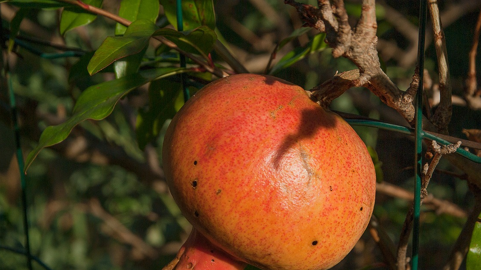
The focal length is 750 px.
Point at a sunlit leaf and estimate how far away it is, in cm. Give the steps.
Position in the image: (97, 105)
Opposite edges: (25, 165), (184, 69)
Apparent size = √((184 − 25)² + (165 − 69)²) = 186 px
Actual size ≈ 7.6 cm
Depth = focal length × actual size / apparent size = 750 × 7.6 / 186 = 30.6 cm
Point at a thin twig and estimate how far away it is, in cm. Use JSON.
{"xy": [410, 212], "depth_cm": 29.9}
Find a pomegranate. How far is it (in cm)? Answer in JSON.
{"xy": [263, 183], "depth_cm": 26.9}
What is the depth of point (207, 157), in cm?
27.3
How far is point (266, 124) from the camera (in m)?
0.274
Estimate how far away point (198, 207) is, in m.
0.277
